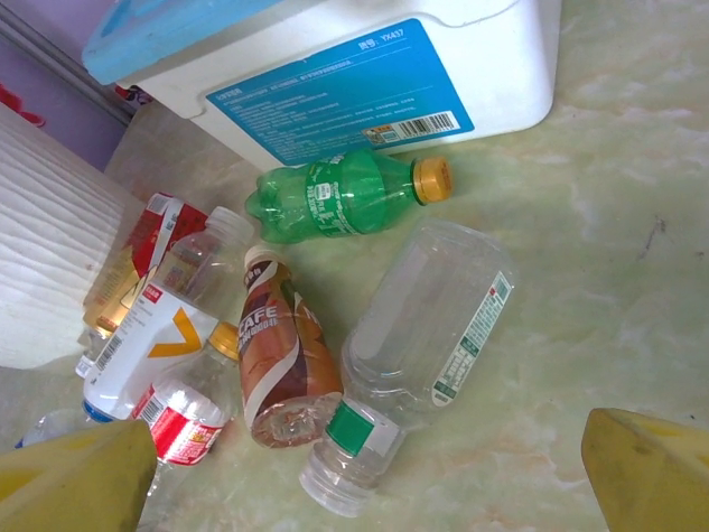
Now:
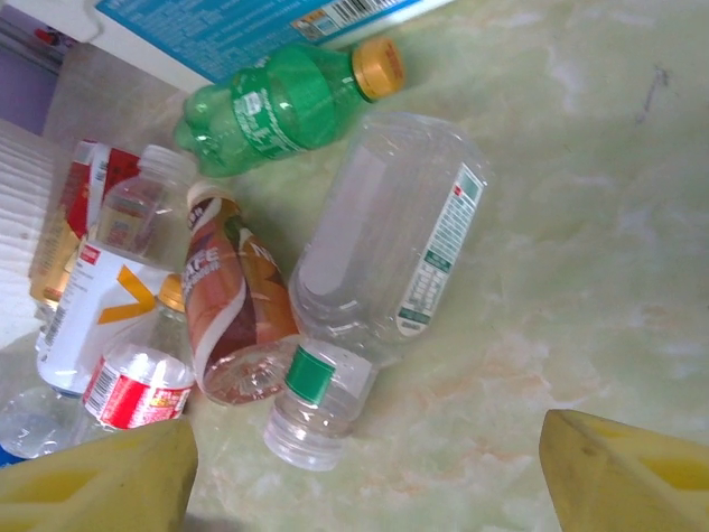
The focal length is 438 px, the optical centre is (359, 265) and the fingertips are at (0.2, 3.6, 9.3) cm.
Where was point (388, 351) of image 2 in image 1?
[418, 417]
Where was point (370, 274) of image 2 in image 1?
[414, 350]
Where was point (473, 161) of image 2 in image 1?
[506, 269]
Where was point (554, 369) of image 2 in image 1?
[560, 451]
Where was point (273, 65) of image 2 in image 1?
[346, 164]
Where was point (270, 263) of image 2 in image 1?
[317, 326]
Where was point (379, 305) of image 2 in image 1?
[420, 376]
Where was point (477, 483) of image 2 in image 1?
out of view
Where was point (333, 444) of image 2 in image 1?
[361, 493]
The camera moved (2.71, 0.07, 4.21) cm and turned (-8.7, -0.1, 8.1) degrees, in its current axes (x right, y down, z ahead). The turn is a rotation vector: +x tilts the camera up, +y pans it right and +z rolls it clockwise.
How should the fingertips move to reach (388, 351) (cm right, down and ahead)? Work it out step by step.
In image 1: (418, 417)
Lens distortion: small
Corrected for the turn = (418, 417) rotated by (8.7, 0.1, -8.1) degrees = (432, 337)
Parallax in x = 432 - 388 = 44 px
Pixels from centre = 432 - 359 = 73 px
Depth = (focal length · move right - pixels from centre · move ahead) / parallax = (438 · 2.71 - 73 · 4.21) / 44 = (1186.98 - 307.33) / 44 = 879.65 / 44 = 20.0 cm
Right of the camera = (x - centre x) · depth / focal length = (388 - 359) · 20.0 / 438 = 1.3 cm
Down from the camera = (y - centre y) · depth / focal length = (351 - 265) · 20.0 / 438 = 3.9 cm
From the fingertips = (right, down, depth) - fingertips = (1.3, 3.9, 20.0) - (0.2, 3.6, 9.3) = (1.1, 0.3, 10.7) cm
If I closed now, would that point be between the fingertips? no
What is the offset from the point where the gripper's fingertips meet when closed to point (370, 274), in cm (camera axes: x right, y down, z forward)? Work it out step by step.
In image 1: (414, 350)
Lens distortion: small
Corrected for the turn = (414, 350) rotated by (8.7, 0.1, -8.1) degrees = (420, 274)
Parallax in x = 420 - 370 = 50 px
Pixels from centre = 420 - 359 = 61 px
Depth = (focal length · move right - pixels from centre · move ahead) / parallax = (438 · 2.71 - 61 · 4.21) / 50 = (1186.98 - 256.81) / 50 = 930.17 / 50 = 18.6 cm
Right of the camera = (x - centre x) · depth / focal length = (370 - 359) · 18.6 / 438 = 0.5 cm
Down from the camera = (y - centre y) · depth / focal length = (274 - 265) · 18.6 / 438 = 0.4 cm
From the fingertips = (right, down, depth) - fingertips = (0.5, 0.4, 18.6) - (0.2, 3.6, 9.3) = (0.3, -3.2, 9.3) cm
If I closed now, would that point be between the fingertips? no
